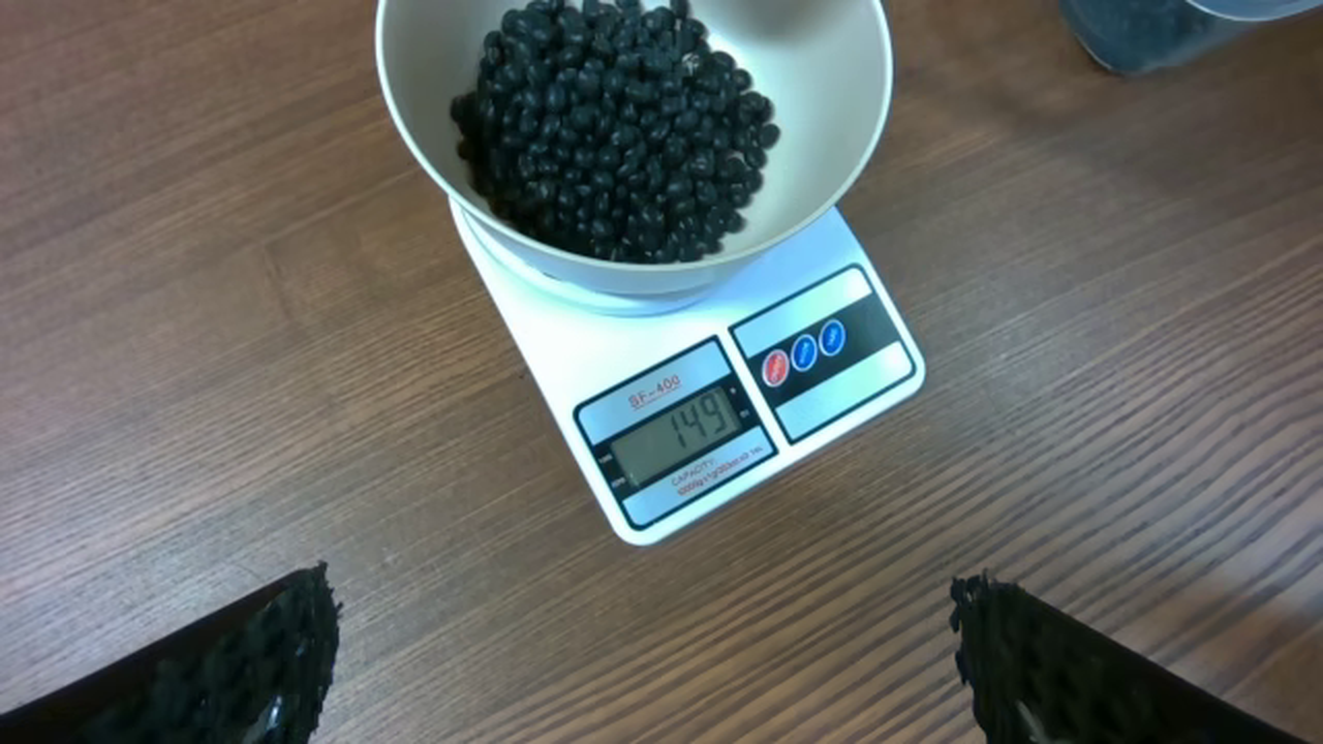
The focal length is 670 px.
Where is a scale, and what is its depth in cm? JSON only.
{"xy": [705, 383], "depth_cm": 27.6}
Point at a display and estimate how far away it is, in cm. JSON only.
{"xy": [699, 422], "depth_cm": 27.3}
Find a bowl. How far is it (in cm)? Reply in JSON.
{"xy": [811, 44], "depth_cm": 26.2}
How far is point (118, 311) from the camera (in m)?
0.280
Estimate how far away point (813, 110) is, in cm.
26.3
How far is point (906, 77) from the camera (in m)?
0.347
